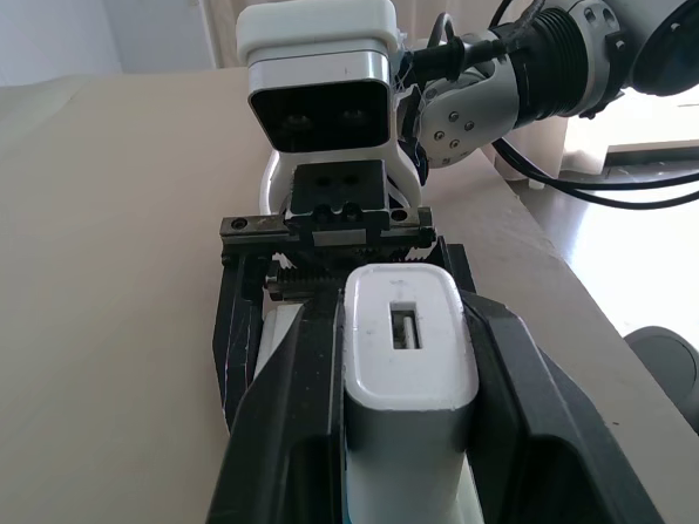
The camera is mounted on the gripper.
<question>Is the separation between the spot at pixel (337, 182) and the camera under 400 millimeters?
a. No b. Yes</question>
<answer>b</answer>
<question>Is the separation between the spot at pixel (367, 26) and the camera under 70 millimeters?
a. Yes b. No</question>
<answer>b</answer>
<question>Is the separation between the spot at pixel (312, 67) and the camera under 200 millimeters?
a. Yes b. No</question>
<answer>a</answer>
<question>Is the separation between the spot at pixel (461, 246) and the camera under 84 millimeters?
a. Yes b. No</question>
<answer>b</answer>
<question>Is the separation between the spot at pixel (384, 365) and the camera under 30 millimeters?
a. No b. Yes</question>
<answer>a</answer>
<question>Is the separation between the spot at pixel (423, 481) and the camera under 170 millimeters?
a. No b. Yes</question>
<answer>b</answer>
